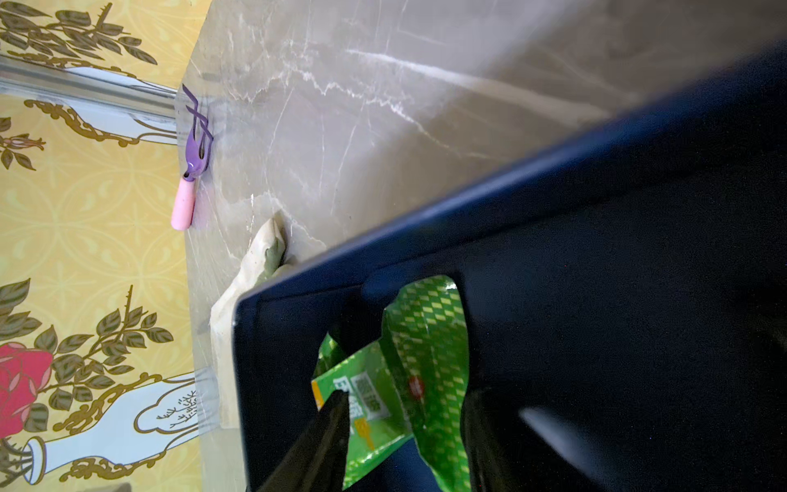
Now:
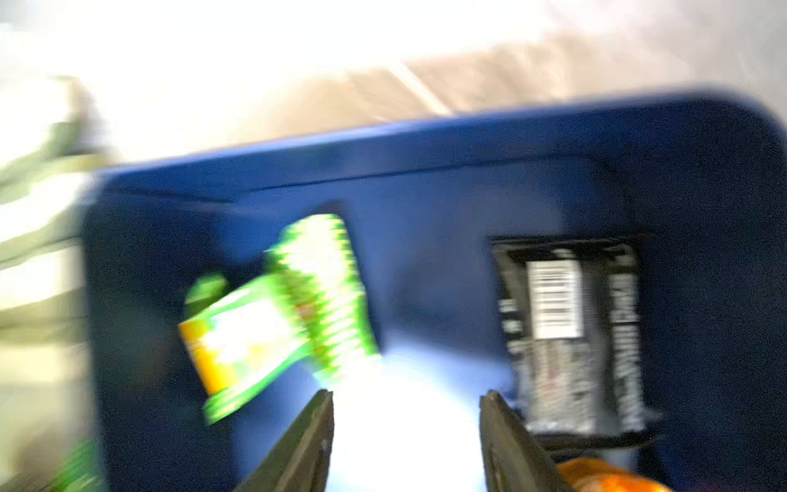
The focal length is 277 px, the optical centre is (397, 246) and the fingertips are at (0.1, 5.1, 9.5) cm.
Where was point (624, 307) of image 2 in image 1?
out of view
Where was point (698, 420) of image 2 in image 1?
out of view
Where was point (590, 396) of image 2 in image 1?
out of view
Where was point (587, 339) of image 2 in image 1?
out of view
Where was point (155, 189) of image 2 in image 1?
[301, 289]
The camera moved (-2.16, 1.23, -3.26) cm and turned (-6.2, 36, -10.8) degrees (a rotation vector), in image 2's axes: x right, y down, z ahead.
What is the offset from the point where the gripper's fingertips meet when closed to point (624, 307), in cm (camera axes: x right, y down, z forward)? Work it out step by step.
In image 1: out of view, so can't triangulate
Depth: about 10.3 cm
Right of the camera: about 8.4 cm
Down from the camera: about 2.1 cm
Offset = (right, down, depth) - fingertips = (8.4, 2.1, 10.3) - (0.1, 5.1, 9.5) = (8.3, -3.0, 0.8) cm
Would closing now pinch that exact spot? no
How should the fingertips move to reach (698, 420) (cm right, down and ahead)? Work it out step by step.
In image 1: out of view, so can't triangulate
Depth: about 9.1 cm
Right of the camera: about 10.0 cm
Down from the camera: about 5.3 cm
Offset = (right, down, depth) - fingertips = (10.0, 5.3, 9.1) - (0.1, 5.1, 9.5) = (9.9, 0.2, -0.4) cm
Would closing now pinch that exact spot? no
